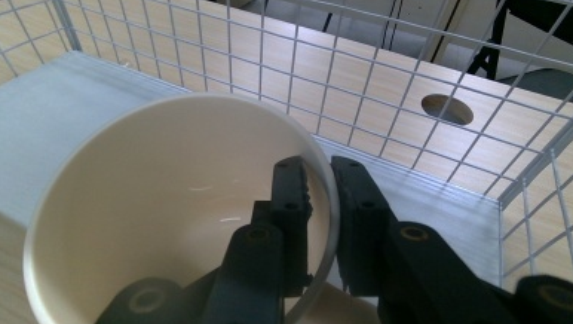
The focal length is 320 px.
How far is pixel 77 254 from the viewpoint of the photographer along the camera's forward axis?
0.108 metres

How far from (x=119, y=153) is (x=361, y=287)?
0.114 meters

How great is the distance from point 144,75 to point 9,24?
0.218 m

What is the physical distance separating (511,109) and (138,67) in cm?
37.6

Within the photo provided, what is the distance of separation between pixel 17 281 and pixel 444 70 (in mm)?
421

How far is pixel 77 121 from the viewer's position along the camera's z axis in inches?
9.67

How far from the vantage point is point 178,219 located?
0.578 feet

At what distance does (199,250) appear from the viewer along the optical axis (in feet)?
0.577

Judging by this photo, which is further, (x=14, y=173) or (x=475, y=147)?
(x=475, y=147)

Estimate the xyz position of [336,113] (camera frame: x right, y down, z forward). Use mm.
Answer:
(46, -44, 296)

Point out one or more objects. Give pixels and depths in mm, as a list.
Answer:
- bowl (172,210): 173 mm

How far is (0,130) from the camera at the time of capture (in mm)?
233

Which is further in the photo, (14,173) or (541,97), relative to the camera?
(541,97)

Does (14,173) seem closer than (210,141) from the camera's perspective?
No

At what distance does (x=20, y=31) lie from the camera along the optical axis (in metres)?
0.362

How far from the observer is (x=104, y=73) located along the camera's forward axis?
0.962ft

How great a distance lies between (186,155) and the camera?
0.165 m

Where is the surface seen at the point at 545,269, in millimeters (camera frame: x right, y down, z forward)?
(165, 68, 202)
